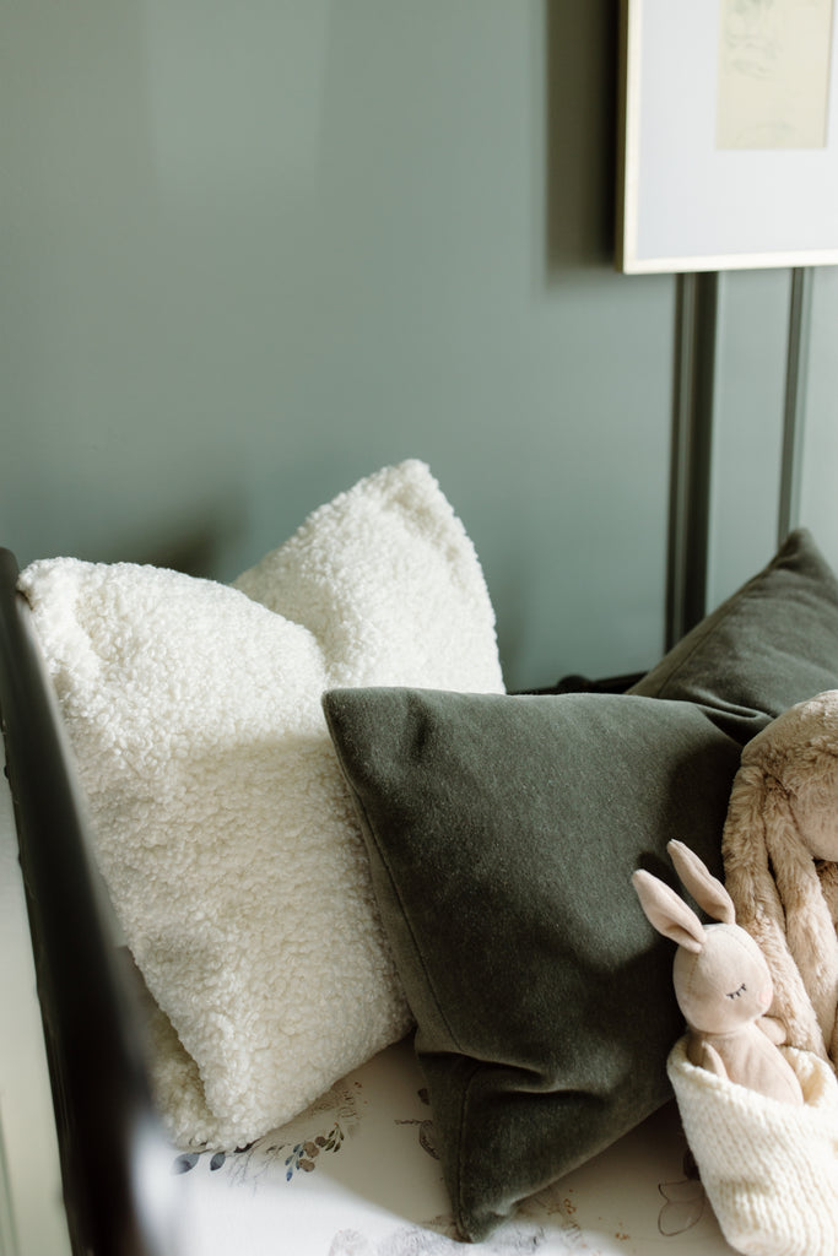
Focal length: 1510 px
depth of the textured boucle pillow @ (x=257, y=783) about 1.1 m
From where the camera is, is the spot at pixel (x=172, y=77) the more distant one compared to the bunny's long ear @ (x=669, y=911)? Reply YES or NO. YES
Give me the depth of the small cream bunny plush. about 1.0 m
What's the z-distance of the spot at pixel (x=540, y=513) from the camera? about 1.6 m
Compute the depth of the spot at pixel (x=685, y=111) in camera coordinates. about 1.6 m
